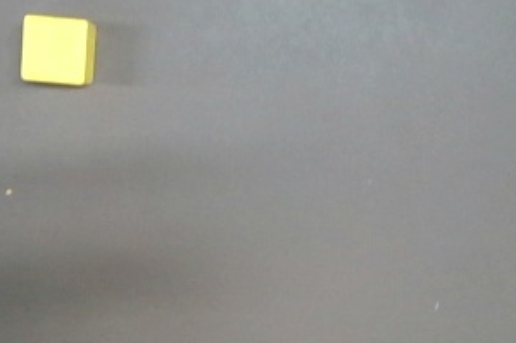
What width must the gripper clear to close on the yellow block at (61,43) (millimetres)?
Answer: About 53 millimetres.
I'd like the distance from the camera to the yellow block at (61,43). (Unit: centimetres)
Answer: About 51 centimetres.
